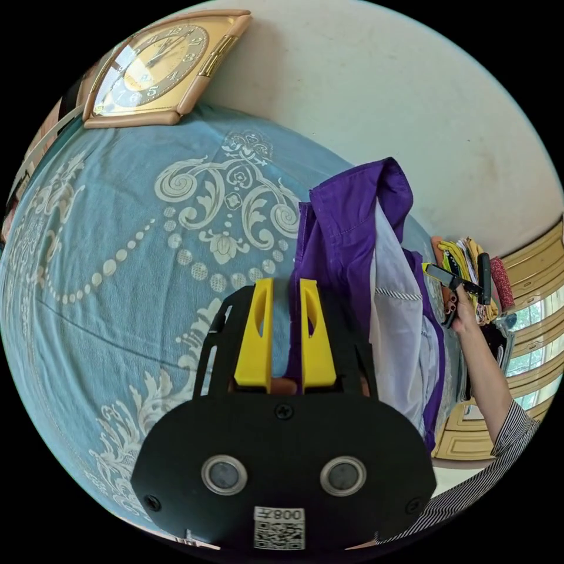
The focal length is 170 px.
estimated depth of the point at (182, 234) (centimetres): 19.2
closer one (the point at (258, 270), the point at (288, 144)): point at (258, 270)
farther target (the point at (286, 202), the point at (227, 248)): point at (286, 202)
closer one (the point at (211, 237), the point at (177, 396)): point at (177, 396)
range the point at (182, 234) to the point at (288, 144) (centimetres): 38.3
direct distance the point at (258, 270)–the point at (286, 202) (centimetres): 15.0
